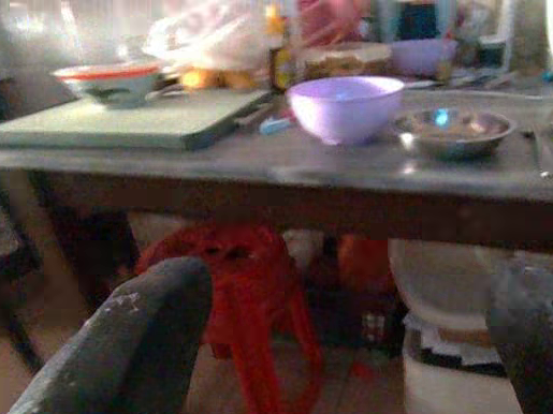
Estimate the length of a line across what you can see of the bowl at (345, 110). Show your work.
Physical size ≈ 12.1 cm
Endpoints: (292, 110), (397, 110)
Size in the image = 397 − 292 = 105 px
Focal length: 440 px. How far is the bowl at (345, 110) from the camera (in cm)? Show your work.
Depth = focal length × physical size ÷ size in the image = 440 × 12.1 ÷ 105 = 50.7 cm
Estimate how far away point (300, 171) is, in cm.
47.1
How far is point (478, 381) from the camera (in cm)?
82.5
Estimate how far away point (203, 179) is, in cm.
49.7
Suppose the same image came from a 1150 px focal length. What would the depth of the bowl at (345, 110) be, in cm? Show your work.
Depth = focal length × physical size ÷ size in the image = 1150 × 12.1 ÷ 105 = 132.5 cm
